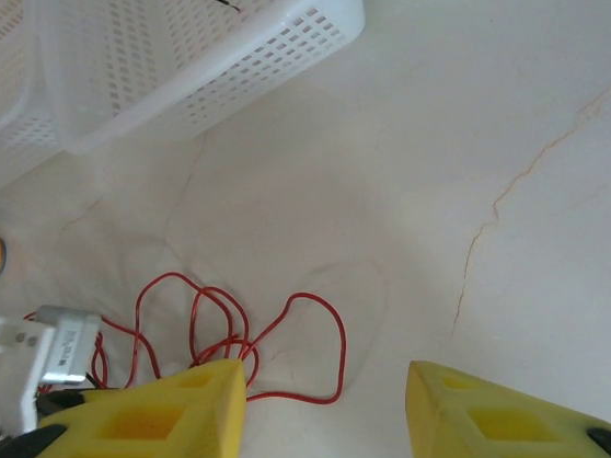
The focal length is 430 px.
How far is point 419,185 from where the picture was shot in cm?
29.1

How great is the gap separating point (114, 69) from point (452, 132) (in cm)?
28.9

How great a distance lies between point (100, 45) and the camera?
37.5 cm

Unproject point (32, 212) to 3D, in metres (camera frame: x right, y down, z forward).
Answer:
(-0.322, -0.020, 0.514)

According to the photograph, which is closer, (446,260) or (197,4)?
(446,260)

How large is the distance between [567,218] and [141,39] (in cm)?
39.2

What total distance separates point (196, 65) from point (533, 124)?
8.27 inches

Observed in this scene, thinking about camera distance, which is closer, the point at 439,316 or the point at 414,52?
the point at 439,316

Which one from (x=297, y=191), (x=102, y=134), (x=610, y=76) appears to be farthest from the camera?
(x=297, y=191)

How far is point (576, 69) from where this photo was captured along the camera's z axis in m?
0.252

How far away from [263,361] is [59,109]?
0.246 metres

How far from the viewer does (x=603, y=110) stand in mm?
243

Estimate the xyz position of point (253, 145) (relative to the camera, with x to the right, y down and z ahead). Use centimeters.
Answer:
(-4.4, -7.1, 36.5)

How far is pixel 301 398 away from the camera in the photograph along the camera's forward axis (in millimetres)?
315

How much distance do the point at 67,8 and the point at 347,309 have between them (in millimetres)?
342

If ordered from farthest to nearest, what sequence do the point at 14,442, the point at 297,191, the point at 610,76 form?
the point at 297,191
the point at 610,76
the point at 14,442

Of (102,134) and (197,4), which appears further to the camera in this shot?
(197,4)

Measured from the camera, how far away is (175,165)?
1.334 ft

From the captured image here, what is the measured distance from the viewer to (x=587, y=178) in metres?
0.243

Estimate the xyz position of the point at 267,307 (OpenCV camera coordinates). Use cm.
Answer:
(-2.9, 6.1, 33.8)

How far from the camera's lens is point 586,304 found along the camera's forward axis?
236mm

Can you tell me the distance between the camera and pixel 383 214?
0.301m

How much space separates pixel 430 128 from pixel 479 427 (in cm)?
25.1
